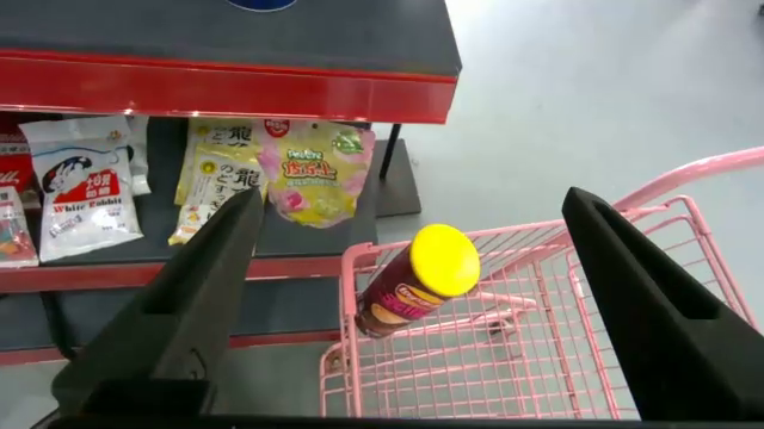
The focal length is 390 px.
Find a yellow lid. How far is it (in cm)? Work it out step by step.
Pixel: (444, 252)
Endpoints: (418, 234), (470, 286)
Span in pixels = √((470 - 418)² + (286 - 234)²) = 74 px
Actual span ≈ 6.3 cm
Depth = focal length × actual span / span in pixels = 390 × 6.3 / 74 = 33.2 cm
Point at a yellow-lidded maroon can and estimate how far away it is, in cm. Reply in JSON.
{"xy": [431, 274], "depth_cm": 32.5}
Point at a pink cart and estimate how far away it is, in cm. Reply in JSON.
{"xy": [505, 356], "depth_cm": 114.5}
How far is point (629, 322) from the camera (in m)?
0.090
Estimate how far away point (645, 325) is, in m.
0.084
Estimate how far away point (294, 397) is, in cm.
101.2
